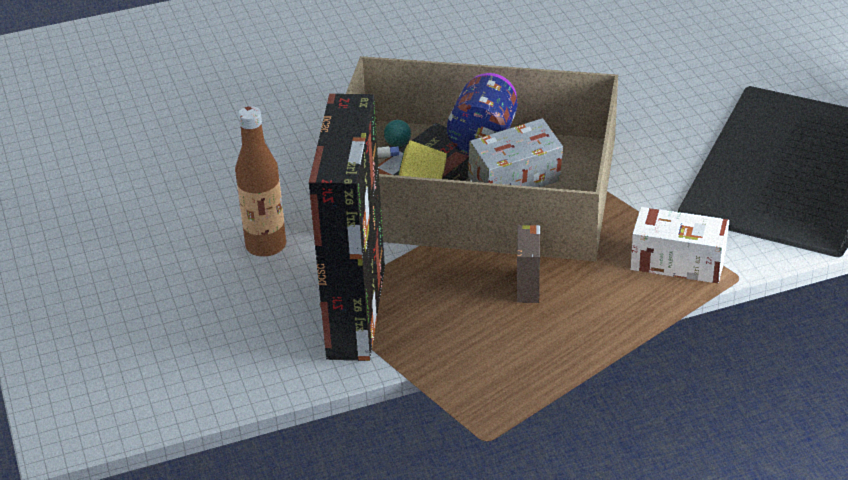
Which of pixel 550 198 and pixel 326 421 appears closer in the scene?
pixel 550 198

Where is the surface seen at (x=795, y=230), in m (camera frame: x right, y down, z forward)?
(0.532, -0.014, 2.309)

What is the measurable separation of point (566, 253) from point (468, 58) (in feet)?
1.79

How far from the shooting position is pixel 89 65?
2734 mm

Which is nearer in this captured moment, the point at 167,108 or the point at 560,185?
the point at 560,185

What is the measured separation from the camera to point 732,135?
249.4 cm

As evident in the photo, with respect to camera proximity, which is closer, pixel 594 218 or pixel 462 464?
pixel 594 218

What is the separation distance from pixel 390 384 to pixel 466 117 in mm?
444

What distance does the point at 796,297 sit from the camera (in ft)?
10.60

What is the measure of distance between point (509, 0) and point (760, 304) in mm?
843

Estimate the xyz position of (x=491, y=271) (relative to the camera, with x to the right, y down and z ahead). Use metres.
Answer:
(0.095, 0.045, 2.280)

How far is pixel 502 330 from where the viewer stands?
218.3 cm

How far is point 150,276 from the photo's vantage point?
7.539 feet

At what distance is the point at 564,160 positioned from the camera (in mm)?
2473

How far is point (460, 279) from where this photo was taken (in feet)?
7.44

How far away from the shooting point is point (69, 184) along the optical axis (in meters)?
2.47

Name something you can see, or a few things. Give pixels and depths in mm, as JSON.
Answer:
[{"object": "jar", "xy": [481, 110], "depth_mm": 2329}, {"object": "bottle", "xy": [259, 189], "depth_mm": 2247}]

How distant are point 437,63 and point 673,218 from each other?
1.534 feet
